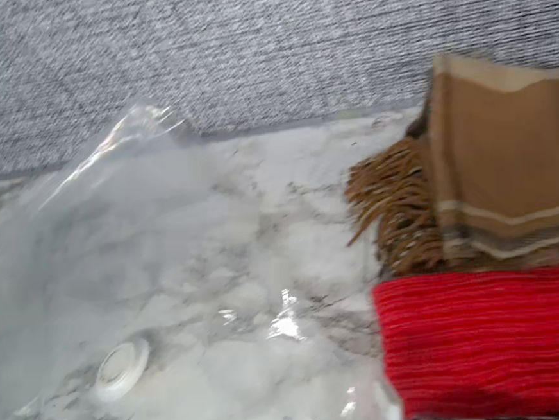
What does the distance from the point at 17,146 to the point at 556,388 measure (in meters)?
0.63

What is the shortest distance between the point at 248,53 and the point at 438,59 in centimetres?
18.9

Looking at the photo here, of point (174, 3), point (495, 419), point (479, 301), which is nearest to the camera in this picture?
point (495, 419)

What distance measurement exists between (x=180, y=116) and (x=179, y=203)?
0.310ft

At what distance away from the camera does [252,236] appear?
0.44 metres

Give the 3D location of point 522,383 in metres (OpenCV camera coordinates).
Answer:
(0.155, 0.103, 0.247)

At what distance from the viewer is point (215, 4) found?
408mm

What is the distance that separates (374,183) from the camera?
0.38m

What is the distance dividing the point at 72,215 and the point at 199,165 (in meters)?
0.17

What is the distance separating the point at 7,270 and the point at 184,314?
264 millimetres

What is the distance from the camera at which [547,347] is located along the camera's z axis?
251 millimetres

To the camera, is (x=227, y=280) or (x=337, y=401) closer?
(x=337, y=401)

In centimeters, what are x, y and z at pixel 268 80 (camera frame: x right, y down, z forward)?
(-0.7, -12.5, 46.8)

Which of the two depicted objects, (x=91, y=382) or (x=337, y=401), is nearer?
(x=337, y=401)

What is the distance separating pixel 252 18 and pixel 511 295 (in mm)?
315

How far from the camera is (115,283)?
47.8 centimetres

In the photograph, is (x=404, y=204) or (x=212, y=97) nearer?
(x=404, y=204)

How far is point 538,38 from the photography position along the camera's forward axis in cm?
37.8

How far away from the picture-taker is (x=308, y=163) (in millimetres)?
461

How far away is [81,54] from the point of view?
0.48m

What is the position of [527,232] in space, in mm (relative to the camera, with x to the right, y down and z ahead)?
(177, 15, 279)

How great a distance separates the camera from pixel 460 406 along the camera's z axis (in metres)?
0.26

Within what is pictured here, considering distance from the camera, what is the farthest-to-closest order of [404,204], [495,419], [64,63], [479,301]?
[64,63] → [404,204] → [479,301] → [495,419]
